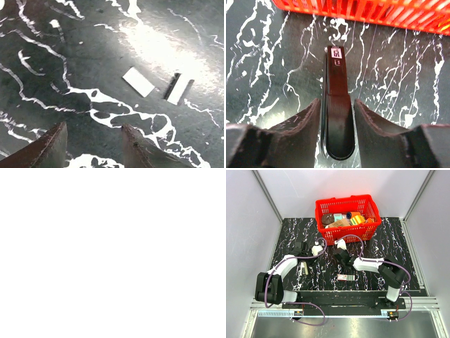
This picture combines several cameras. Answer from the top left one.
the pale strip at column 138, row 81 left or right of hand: Right.
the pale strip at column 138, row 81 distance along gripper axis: 6.1 cm.
